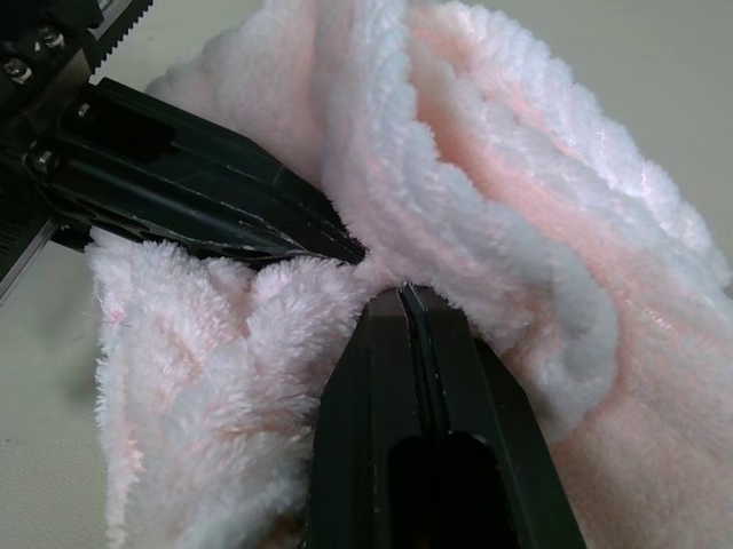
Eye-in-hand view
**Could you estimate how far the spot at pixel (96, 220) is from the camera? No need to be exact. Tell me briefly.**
The depth of the spot at pixel (96, 220) is 10 cm.

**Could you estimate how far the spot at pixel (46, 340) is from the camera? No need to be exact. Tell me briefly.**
The depth of the spot at pixel (46, 340) is 12 cm.

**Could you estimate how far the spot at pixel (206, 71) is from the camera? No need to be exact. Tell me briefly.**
The depth of the spot at pixel (206, 71) is 11 cm.

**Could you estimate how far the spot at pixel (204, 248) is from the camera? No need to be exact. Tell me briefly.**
The depth of the spot at pixel (204, 248) is 10 cm.

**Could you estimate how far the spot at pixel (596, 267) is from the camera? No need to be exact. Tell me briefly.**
The depth of the spot at pixel (596, 267) is 7 cm.

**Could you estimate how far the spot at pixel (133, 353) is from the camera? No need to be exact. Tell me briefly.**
The depth of the spot at pixel (133, 353) is 8 cm.

